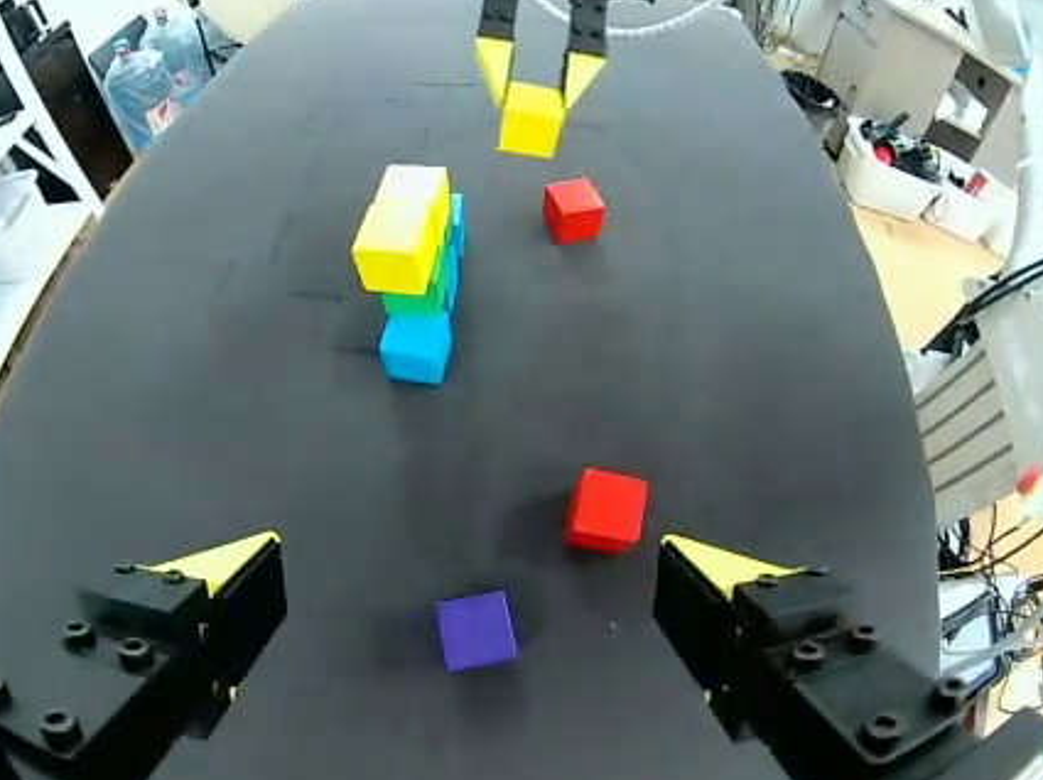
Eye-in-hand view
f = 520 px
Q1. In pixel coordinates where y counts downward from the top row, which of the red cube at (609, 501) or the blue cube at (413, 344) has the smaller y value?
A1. the blue cube

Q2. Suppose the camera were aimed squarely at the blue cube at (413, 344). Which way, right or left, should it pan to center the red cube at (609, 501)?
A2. right

